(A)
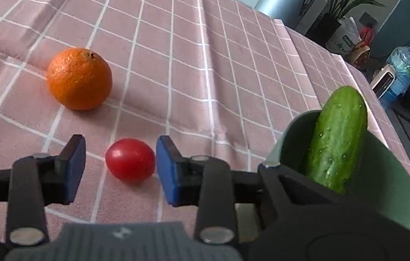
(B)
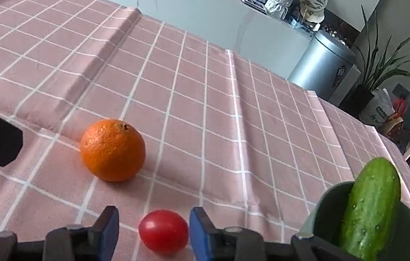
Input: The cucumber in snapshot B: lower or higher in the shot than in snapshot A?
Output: lower
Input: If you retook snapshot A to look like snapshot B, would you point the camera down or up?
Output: up
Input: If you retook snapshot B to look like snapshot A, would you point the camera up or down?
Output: down
